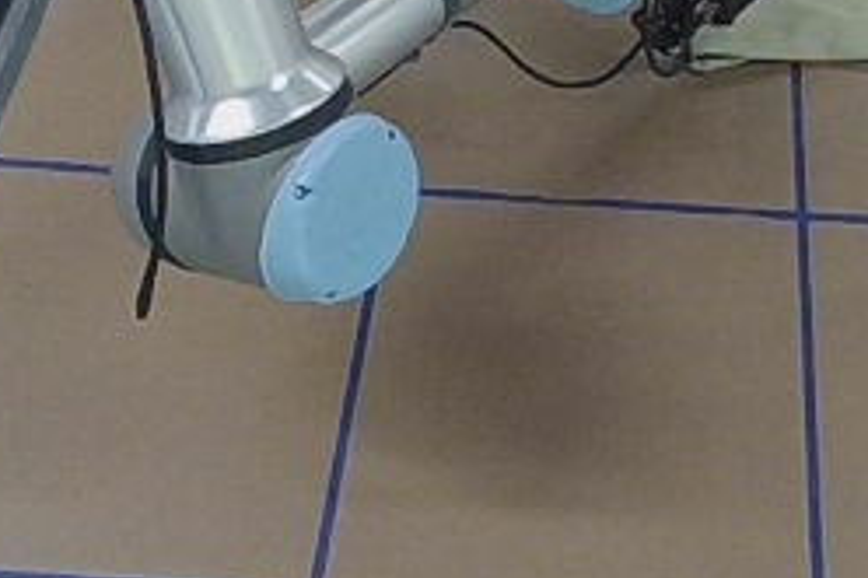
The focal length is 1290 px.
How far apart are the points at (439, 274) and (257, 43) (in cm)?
49.3
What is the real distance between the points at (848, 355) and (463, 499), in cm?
36.3
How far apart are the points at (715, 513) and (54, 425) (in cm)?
56.5
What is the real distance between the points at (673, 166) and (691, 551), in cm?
39.3
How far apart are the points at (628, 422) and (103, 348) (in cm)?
47.1
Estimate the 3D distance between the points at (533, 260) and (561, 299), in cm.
4.9
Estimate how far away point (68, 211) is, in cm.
123.4
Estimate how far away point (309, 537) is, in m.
1.049
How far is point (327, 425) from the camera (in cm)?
111.0
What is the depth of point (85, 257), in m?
1.198
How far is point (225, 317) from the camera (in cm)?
116.4
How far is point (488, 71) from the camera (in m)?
1.343
